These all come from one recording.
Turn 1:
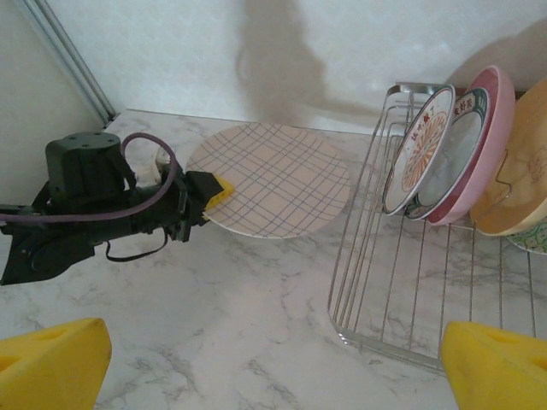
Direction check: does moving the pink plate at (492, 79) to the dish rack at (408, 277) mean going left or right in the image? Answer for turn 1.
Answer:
Left
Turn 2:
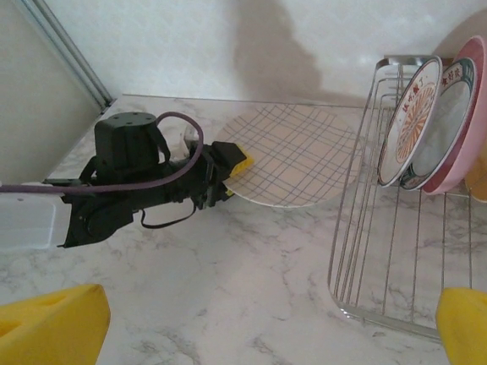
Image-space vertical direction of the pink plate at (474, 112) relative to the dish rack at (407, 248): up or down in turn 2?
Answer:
Up
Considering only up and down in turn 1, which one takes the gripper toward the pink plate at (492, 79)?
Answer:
Up
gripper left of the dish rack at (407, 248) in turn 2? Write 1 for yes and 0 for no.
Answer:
1
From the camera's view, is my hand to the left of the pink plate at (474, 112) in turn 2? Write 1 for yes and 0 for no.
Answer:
1
